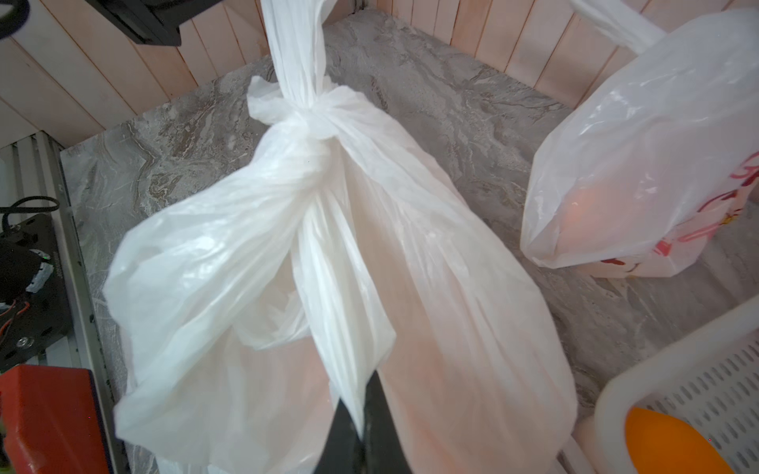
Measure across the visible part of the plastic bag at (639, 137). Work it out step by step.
Physical span: about 17.8 cm
Opposite edges: (639, 56), (639, 275)
Apparent span = 275 - 56 = 219 px
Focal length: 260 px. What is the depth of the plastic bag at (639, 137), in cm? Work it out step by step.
Depth = focal length * physical span / apparent span = 260 * 17.8 / 219 = 21.1 cm
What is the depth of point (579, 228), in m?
0.25
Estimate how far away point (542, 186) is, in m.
0.25
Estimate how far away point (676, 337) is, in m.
0.26
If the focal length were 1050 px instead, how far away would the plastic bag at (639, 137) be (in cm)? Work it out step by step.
Depth = focal length * physical span / apparent span = 1050 * 17.8 / 219 = 85.3 cm
